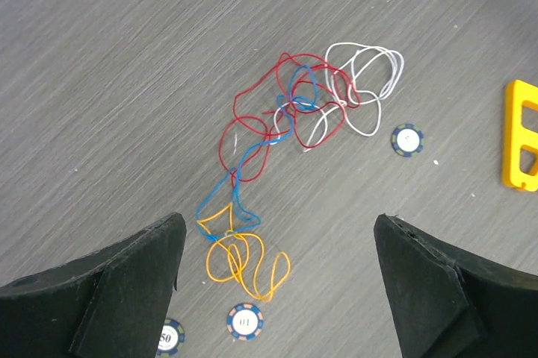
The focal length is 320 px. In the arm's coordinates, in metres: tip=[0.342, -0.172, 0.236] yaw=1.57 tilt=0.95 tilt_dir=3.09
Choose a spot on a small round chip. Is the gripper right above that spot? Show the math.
Small round chip: at (245, 320)
Spot straight below the gripper: (271, 211)
Offset right in the image ≈ -0.029 m
Offset up in the image ≈ -0.122 m
Image right, in the arm's axes = (cos(yaw), sin(yaw)) = (cos(1.57), sin(1.57)) = (0.001, 1.000)
Image up, in the arm's axes = (-sin(yaw), cos(yaw)) = (-1.000, 0.001)
Move = offset right · image right + offset up · image up = -0.029 · (0.001, 1.000) + (-0.122) · (-1.000, 0.001) = (0.122, -0.029) m
Goal = tip + move = (0.342, -0.172) + (0.122, -0.029) = (0.464, -0.201) m
Distance to move = √(0.122² + (-0.029)²) = 0.125 m
Lined up (within 0.02 m)? 0.125 ≥ 0.02, so no
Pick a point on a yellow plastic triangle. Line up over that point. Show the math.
Yellow plastic triangle: at (527, 96)
Spot straight below the gripper: (271, 211)
Offset right in the image ≈ 0.309 m
Offset up in the image ≈ 0.140 m
Image right, in the arm's axes = (cos(yaw), sin(yaw)) = (cos(1.57), sin(1.57)) = (0.001, 1.000)
Image up, in the arm's axes = (-sin(yaw), cos(yaw)) = (-1.000, 0.001)
Move = offset right · image right + offset up · image up = 0.309 · (0.001, 1.000) + 0.140 · (-1.000, 0.001) = (-0.140, 0.309) m
Goal = tip + move = (0.342, -0.172) + (-0.140, 0.309) = (0.202, 0.137) m
Distance to move = √((-0.140)² + 0.309²) = 0.339 m
Already lined up (within 0.02 m)? 0.339 ≥ 0.02, so no
